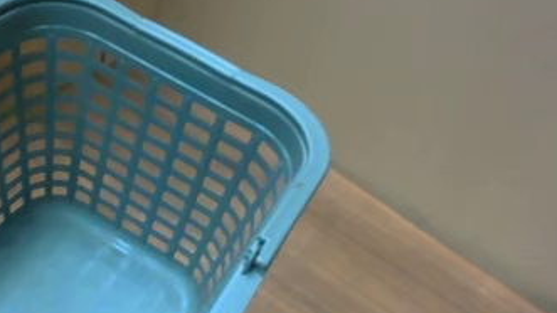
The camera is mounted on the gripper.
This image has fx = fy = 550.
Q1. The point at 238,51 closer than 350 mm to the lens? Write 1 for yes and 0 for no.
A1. 0

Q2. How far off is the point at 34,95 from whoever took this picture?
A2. I'd say 49.9 cm.

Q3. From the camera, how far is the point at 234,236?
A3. Roughly 51.9 cm.

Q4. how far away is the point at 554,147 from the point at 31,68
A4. About 60.4 cm apart.

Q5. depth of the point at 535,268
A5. That's 80.1 cm.

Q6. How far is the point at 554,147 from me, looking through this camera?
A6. It's 71.2 cm away.

